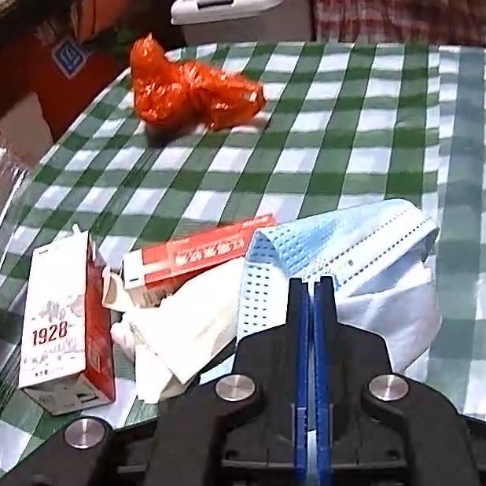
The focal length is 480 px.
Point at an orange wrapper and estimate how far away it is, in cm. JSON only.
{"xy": [175, 95], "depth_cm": 43.4}
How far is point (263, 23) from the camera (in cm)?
70.9
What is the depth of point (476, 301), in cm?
26.0
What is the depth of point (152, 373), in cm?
22.8
